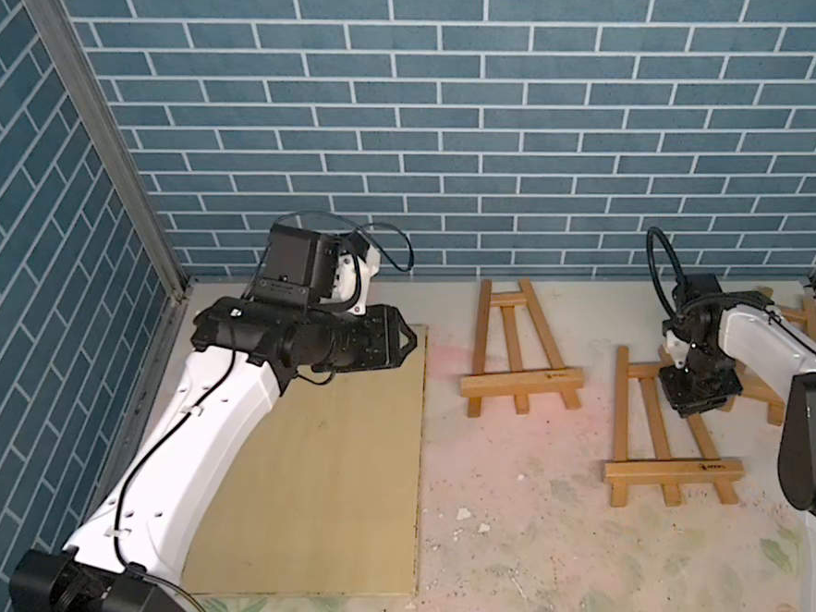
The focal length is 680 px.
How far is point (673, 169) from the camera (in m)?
1.091
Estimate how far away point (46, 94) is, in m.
0.899
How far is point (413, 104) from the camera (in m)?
1.003
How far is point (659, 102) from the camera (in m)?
1.001
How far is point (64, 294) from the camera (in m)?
0.933
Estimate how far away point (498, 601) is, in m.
0.877
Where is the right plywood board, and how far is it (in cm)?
(322, 497), 94.0 cm
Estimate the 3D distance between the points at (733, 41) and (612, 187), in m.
0.273
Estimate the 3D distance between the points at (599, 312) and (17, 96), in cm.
94.0
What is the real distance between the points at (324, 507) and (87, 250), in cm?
51.1
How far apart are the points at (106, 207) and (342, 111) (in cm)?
40.0
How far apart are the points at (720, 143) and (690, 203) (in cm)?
11.7
